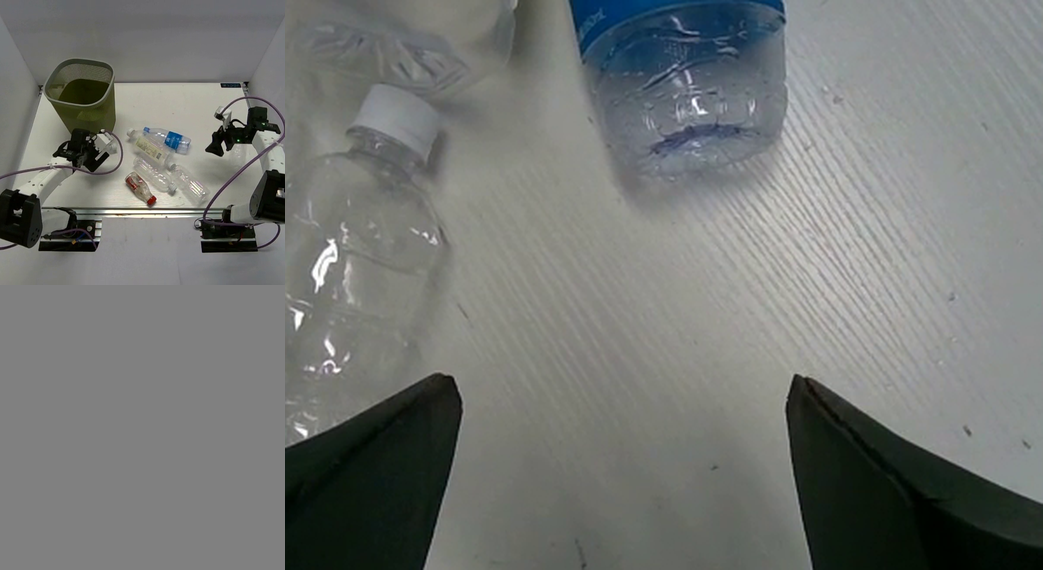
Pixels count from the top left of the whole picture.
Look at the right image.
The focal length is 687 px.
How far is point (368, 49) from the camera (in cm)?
25.0
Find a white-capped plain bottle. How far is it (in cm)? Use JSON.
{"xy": [328, 310], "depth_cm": 26.9}
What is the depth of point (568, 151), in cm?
28.8
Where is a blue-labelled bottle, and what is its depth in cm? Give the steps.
Pixel: (676, 10)
Opposite edges: (579, 49), (782, 8)
Size in the image = sqrt((782 - 579)^2 + (49 - 8)^2) = 207 px
Actual size: about 7.5 cm
Distance from the camera = focal length * actual size / size in the image = 687 * 7.5 / 207 = 24.9 cm
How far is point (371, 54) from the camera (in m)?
0.25
